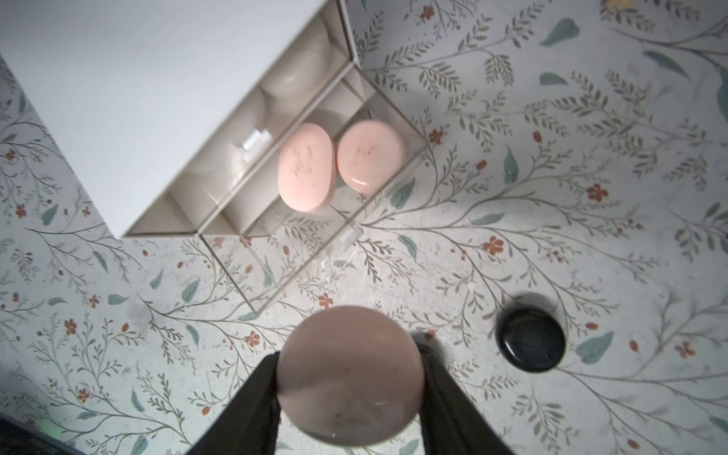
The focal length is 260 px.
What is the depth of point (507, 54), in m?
0.232
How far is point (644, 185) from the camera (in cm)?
20.8
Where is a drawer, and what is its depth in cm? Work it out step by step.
Location: (236, 157)
Edges: (183, 236), (352, 41)
Size in pixels = √((352 - 183)² + (236 - 41)²) = 258 px
True size ≈ 15.0 cm
Depth = focal length × true size / size in pixels = 260 × 15.0 / 258 = 15.1 cm
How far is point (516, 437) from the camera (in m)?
0.218
